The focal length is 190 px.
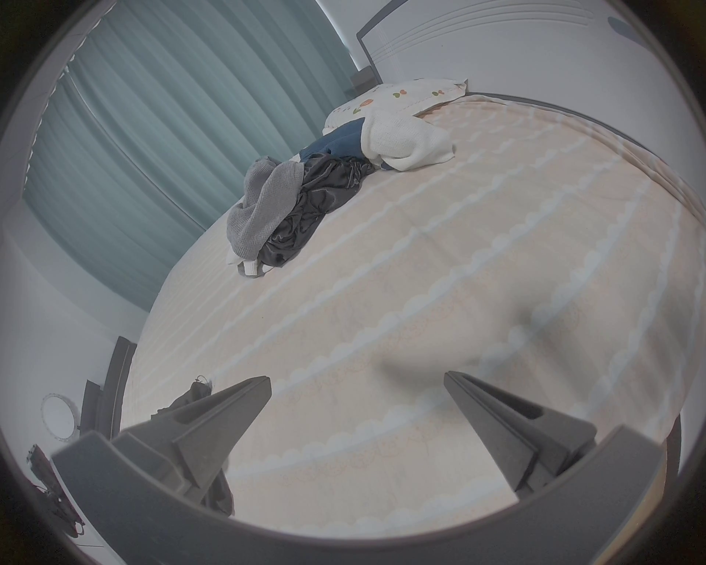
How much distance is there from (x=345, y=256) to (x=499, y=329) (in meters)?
0.193

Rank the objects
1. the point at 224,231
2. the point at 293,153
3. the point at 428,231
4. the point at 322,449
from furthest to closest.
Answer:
the point at 293,153, the point at 224,231, the point at 428,231, the point at 322,449

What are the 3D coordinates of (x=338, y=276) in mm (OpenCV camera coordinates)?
(-18, -7, 240)

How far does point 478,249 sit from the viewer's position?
0.555 ft

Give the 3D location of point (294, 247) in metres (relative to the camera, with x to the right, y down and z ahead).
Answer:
(-0.097, -0.059, 0.309)

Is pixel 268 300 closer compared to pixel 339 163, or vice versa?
pixel 268 300

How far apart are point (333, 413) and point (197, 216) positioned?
1.837m

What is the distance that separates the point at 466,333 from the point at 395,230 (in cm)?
15.3

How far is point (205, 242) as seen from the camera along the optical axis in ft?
2.832

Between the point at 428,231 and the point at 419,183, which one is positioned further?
the point at 419,183

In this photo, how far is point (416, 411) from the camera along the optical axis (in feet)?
0.408

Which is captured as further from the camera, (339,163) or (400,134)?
(339,163)

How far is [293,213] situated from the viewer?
0.311 meters

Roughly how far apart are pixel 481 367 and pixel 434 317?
0.057 metres

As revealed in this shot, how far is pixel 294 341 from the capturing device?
0.216m

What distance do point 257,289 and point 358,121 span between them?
354mm

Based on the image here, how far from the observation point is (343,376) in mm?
166

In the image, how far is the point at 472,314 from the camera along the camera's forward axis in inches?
5.62

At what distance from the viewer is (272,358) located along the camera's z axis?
216 millimetres

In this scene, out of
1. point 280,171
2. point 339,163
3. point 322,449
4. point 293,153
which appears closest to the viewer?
point 322,449

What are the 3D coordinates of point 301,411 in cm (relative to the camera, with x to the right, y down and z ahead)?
(-5.1, 12.7, 16.3)

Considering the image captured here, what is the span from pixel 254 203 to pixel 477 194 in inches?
13.00

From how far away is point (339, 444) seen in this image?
0.132 m
